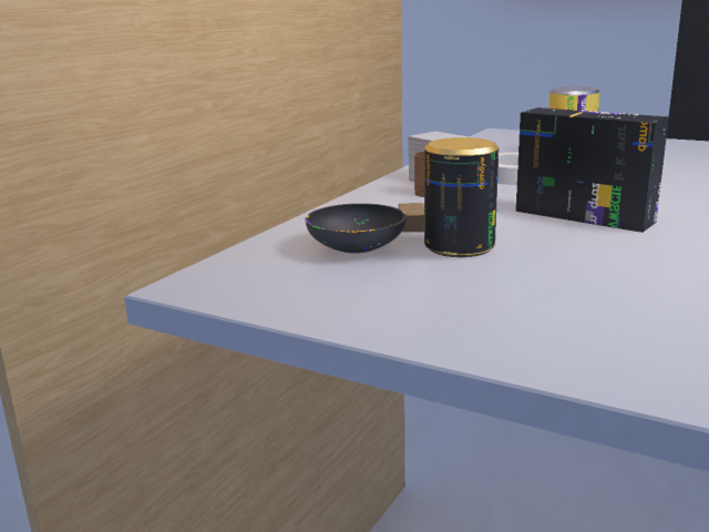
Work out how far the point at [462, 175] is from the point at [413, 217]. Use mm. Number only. 122
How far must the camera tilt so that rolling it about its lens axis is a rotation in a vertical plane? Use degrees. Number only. 20
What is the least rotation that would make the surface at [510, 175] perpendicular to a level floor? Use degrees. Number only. 0
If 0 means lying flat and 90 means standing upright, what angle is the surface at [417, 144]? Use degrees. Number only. 89
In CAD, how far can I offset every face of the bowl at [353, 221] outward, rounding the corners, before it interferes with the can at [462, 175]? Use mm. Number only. 19
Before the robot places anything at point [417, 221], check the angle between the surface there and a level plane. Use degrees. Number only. 89
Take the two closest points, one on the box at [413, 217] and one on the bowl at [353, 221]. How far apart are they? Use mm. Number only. 14
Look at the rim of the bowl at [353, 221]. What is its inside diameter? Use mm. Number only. 101
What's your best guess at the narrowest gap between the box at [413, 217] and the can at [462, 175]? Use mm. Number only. 26
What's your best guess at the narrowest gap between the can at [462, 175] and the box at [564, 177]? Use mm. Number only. 115
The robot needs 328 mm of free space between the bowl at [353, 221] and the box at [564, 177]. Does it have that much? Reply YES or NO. NO
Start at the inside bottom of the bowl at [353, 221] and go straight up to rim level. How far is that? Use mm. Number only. 28
